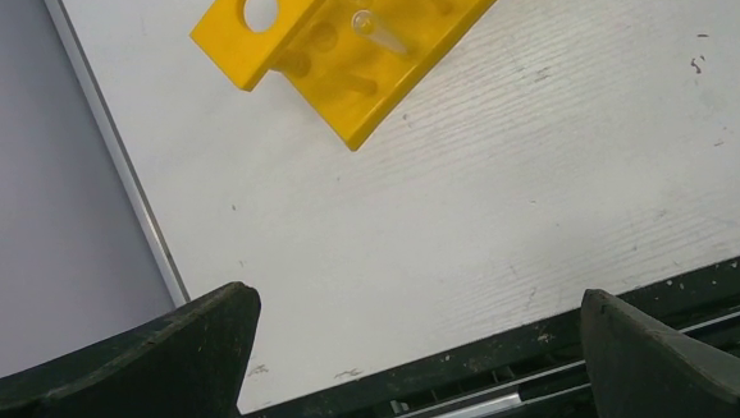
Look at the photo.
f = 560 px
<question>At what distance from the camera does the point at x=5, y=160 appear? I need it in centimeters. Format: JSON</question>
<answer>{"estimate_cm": 40.9}</answer>
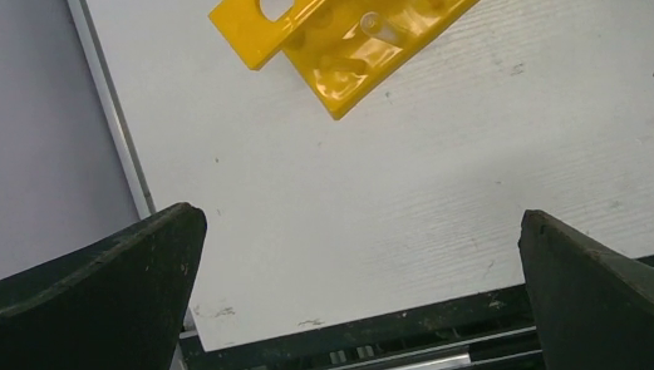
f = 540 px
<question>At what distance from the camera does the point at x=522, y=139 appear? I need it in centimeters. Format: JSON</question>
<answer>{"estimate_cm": 34.1}</answer>
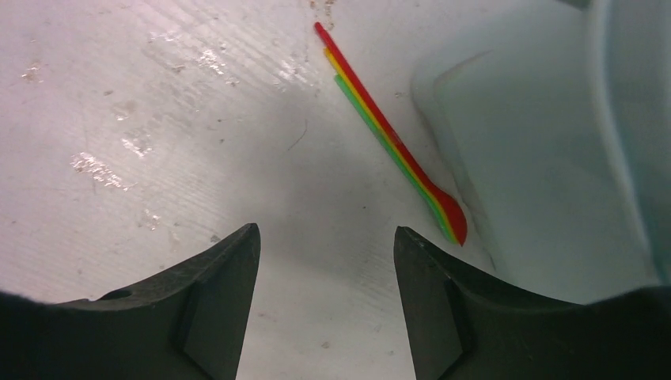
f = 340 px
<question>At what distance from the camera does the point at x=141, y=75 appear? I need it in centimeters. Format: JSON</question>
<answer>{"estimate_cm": 15.8}</answer>
